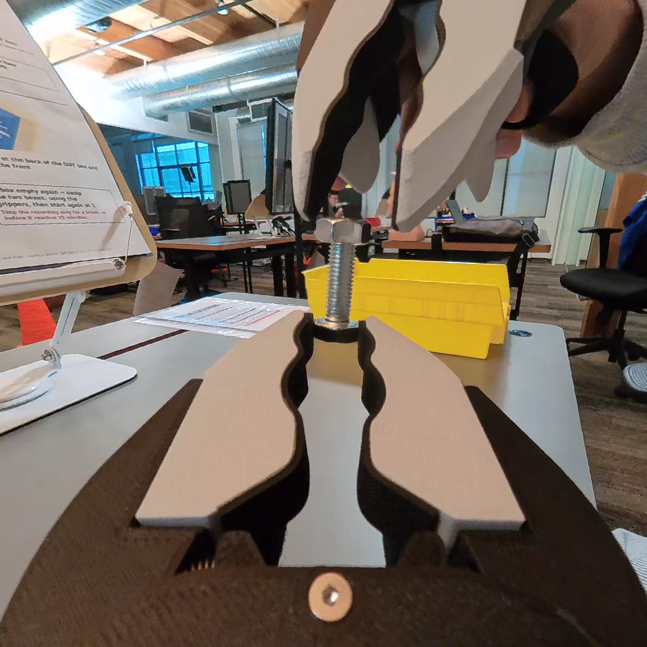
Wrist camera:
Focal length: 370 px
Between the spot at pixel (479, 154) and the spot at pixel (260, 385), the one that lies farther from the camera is the spot at pixel (479, 154).
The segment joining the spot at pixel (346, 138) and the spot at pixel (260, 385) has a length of 10 centimeters.
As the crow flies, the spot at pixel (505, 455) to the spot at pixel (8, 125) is 52 centimeters.
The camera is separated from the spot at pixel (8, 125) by 39 centimeters.
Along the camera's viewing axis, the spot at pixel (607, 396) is 182 centimeters out.
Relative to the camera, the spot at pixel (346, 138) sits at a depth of 14 centimeters.
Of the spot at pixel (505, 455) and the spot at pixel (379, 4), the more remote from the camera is the spot at pixel (379, 4).
